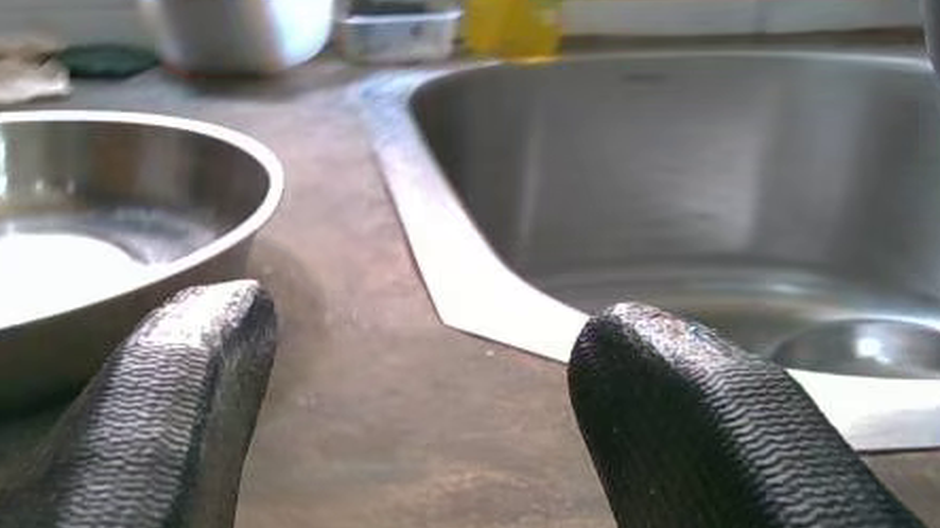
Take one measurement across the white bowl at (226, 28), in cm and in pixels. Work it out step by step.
Real size: about 12.0 cm
Opposite edges: (149, 29), (330, 27)
Size in the image = sqrt((330 - 149)^2 + (29 - 27)^2) = 181 px
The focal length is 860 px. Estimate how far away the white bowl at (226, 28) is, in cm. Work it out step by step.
Depth = focal length * real size / size in the image = 860 * 12.0 / 181 = 57.0 cm
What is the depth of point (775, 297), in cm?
67.0
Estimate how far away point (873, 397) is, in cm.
20.6
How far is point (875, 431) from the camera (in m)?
0.193
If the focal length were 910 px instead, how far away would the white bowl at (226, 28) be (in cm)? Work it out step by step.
Depth = focal length * real size / size in the image = 910 * 12.0 / 181 = 60.3 cm
